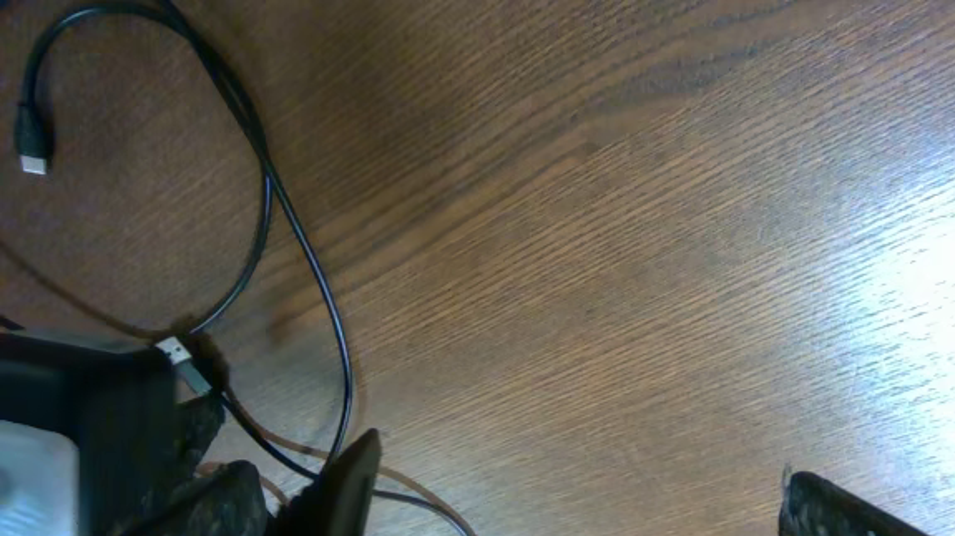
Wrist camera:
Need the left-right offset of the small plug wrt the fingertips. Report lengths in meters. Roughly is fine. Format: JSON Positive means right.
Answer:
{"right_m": -0.20}
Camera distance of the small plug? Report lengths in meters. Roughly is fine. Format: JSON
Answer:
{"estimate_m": 0.21}
